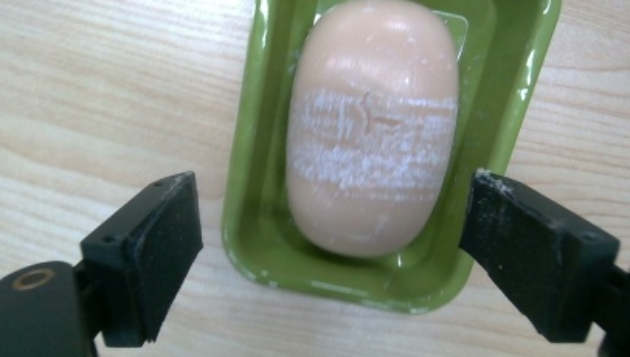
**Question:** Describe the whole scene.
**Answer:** A smooth, rounded peach bar with whitish marks across its middle sits in a glossy green rectangular dish. The dish is on a light wood-grain surface. Black gripper fingers reach in from the left and right.

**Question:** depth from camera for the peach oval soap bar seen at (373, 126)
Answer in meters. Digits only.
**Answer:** 0.110

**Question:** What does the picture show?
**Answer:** It shows a gripper's view of an oval, soap-like bar in a green dish on a pale wood-grain surface.

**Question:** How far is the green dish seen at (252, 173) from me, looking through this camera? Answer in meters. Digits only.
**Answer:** 0.122

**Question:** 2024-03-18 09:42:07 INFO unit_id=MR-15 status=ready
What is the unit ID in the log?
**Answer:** MR-15

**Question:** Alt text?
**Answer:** A peach-coloured bar of soap rests in a green dish between two black gripper fingers.

